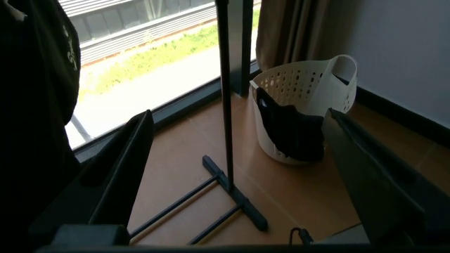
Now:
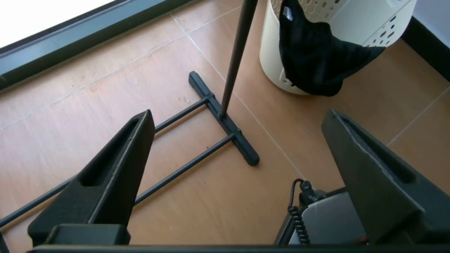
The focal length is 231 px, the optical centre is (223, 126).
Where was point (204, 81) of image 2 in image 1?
[215, 162]
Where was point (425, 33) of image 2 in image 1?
[390, 107]
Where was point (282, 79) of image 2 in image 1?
[277, 153]
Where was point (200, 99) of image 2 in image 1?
[212, 176]
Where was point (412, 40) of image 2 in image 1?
[383, 113]
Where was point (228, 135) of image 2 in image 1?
[237, 204]
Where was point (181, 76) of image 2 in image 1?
[196, 161]
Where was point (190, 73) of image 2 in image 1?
[203, 157]
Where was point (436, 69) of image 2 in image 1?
[413, 133]
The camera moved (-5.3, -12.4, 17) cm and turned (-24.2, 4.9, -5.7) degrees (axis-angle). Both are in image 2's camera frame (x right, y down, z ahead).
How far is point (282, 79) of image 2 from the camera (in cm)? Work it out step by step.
In image 1: (277, 153)
Lens distortion: small
Without the rotation = (277, 153) rotated by (24.2, -4.9, 5.7) degrees = (260, 58)
Shift in x = 260 - 282 = -22 px
Pixels from centre = 260 - 223 = 37 px
Depth = (focal length * move right - pixels from centre * move ahead) / shift = (231 * (-5.3) - 37 * 17) / (-22) = (-1224.3 - 629) / (-22) = -1853.3 / (-22) = 84.2 cm
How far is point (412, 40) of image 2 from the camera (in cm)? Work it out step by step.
In image 1: (383, 113)
Lens distortion: small
Without the rotation = (383, 113) rotated by (24.2, -4.9, 5.7) degrees = (375, 27)
Shift in x = 375 - 412 = -37 px
Pixels from centre = 375 - 223 = 152 px
Depth = (focal length * move right - pixels from centre * move ahead) / shift = (231 * (-5.3) - 152 * 17) / (-37) = (-1224.3 - 2584) / (-37) = -3808.3 / (-37) = 102.9 cm
